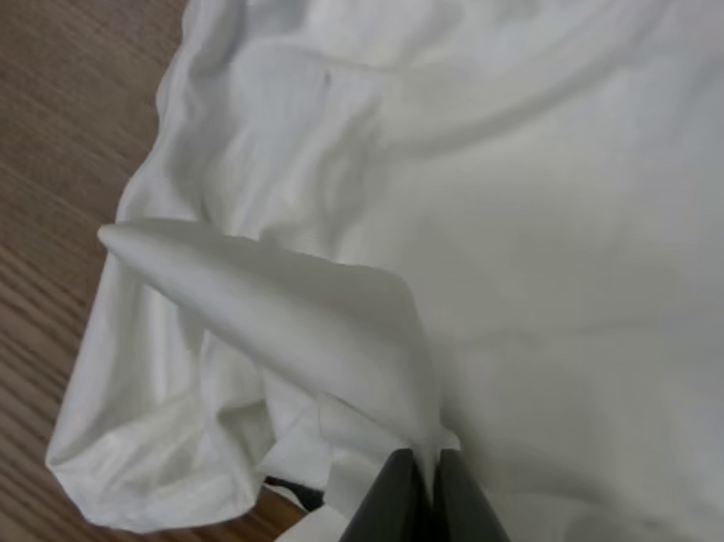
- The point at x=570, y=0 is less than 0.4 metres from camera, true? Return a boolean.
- true
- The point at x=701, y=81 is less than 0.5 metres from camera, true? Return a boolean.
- true
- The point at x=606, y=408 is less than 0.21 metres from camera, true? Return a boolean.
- false
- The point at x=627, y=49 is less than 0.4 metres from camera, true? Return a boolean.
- true
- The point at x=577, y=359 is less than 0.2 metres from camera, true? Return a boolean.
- false
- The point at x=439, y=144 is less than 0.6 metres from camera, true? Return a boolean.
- true
